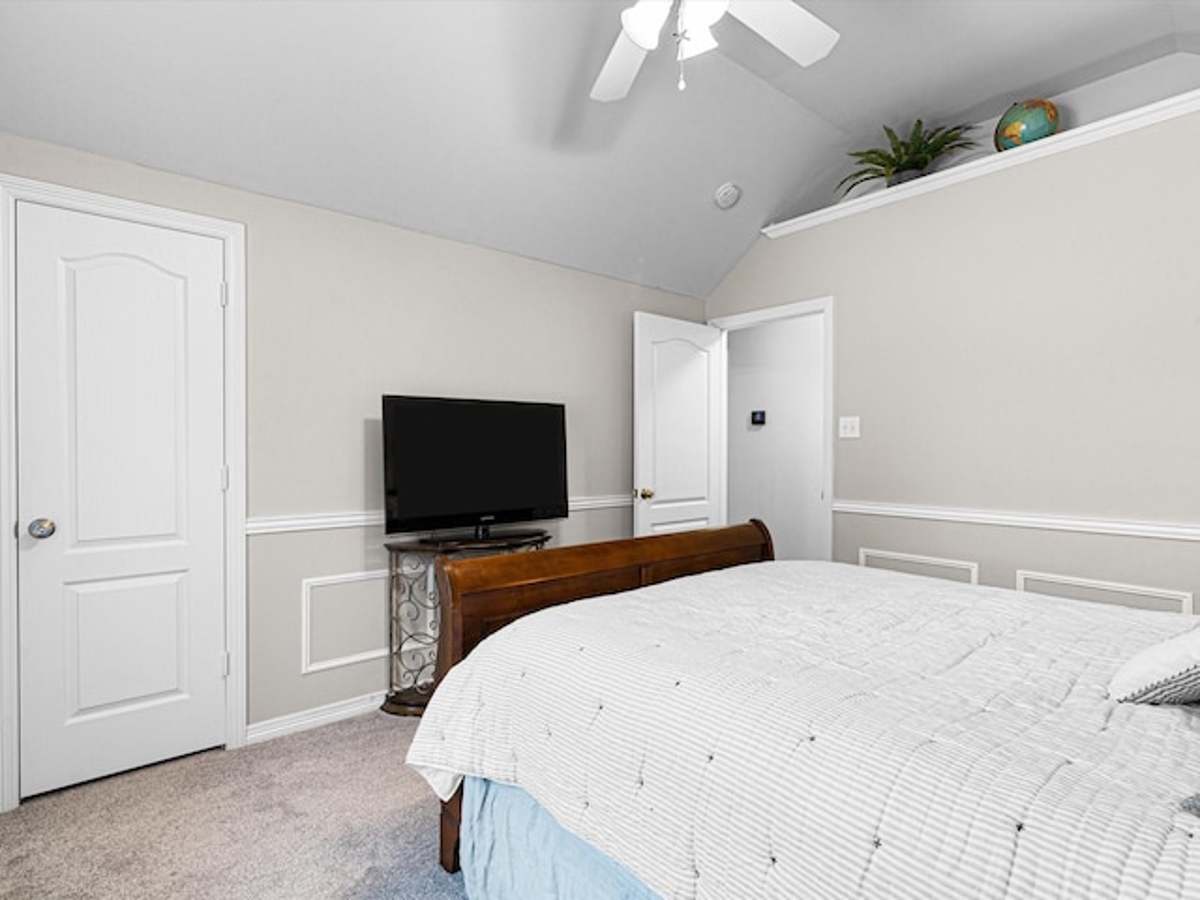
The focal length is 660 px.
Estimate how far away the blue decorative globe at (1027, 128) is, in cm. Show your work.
Edges: (994, 132), (1059, 112)
True size ≈ 30.7 cm
Size in the image = √((1059 − 994)² + (132 − 112)²) = 68 px
Distance from the camera = focal length × true size ÷ size in the image = 660 × 30.7 ÷ 68 = 298.0 cm
